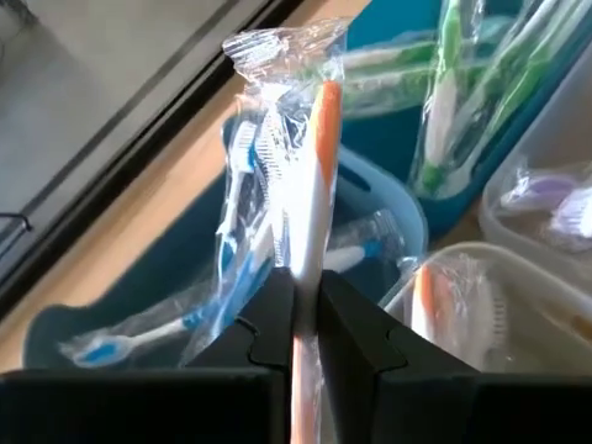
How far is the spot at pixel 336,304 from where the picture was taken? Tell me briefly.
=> About 8.3 centimeters.
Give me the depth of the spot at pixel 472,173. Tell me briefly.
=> Around 23.2 centimeters.
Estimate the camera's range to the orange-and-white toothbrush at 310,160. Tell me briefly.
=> Maybe 9.4 centimeters.
